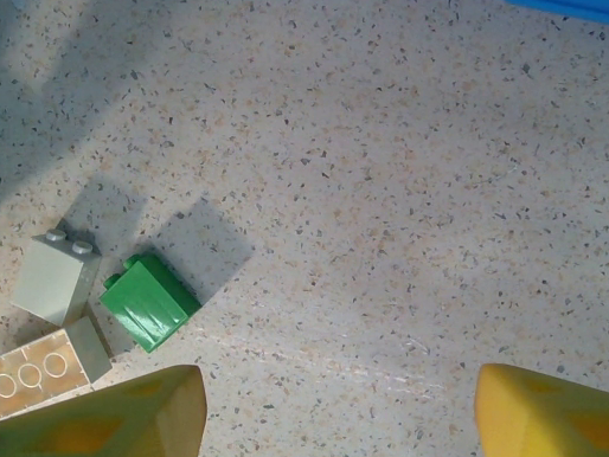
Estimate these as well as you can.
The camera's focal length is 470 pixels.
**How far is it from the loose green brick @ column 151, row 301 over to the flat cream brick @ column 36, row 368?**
7.1 centimetres

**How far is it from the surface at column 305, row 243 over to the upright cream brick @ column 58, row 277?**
12.7 centimetres

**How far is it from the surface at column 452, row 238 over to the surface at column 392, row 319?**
5.0 centimetres

